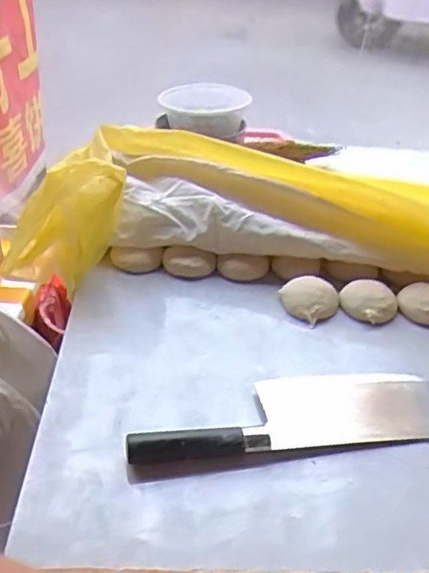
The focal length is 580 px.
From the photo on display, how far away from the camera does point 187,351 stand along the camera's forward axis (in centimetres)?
57.2

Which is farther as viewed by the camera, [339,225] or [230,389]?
[339,225]

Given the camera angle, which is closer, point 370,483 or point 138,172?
point 370,483

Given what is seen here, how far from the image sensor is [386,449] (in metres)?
0.494

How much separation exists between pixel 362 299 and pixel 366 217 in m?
0.114

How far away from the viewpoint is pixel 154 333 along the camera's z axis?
598 mm

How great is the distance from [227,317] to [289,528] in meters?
0.252

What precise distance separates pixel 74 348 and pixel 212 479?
0.206 metres

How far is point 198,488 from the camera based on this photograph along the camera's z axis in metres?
0.452

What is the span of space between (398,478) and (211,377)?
185 mm

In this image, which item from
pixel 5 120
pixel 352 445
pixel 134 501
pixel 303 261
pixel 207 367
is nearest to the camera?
pixel 134 501

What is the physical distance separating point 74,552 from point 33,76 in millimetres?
1527

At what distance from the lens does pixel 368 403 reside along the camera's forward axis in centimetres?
52.5

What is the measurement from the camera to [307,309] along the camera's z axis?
0.621 m

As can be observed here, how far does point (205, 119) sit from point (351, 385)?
1.625 ft

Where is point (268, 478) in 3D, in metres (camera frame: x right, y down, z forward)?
(0.043, 0.154, 0.461)

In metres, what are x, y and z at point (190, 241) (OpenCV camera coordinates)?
(-0.028, -0.052, 0.674)

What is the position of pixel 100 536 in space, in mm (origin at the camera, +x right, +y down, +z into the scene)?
(-83, 181, 413)

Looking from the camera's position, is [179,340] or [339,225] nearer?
[179,340]

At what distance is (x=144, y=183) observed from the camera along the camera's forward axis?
707mm

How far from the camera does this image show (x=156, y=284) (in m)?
0.669

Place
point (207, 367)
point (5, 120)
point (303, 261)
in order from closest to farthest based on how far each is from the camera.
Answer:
point (207, 367) → point (303, 261) → point (5, 120)

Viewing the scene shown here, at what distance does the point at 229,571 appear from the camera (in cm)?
39.4
